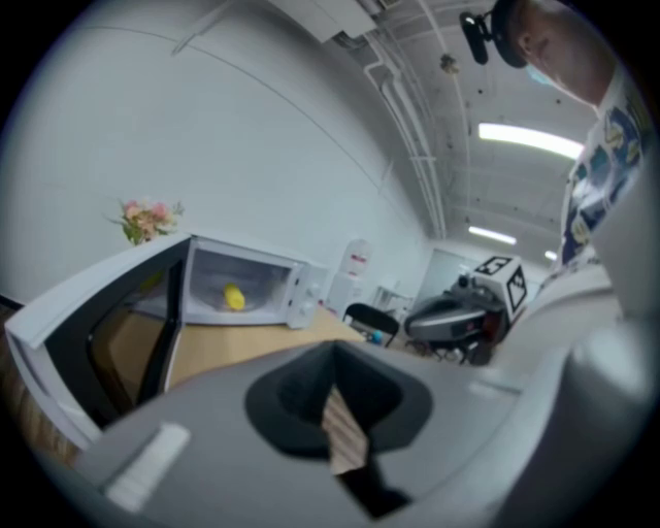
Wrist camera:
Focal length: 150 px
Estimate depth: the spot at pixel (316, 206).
approximately 147.9 cm
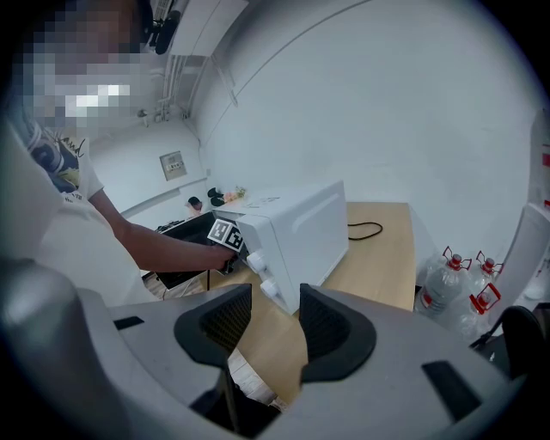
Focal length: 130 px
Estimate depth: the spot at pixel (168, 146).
approximately 194.8 cm
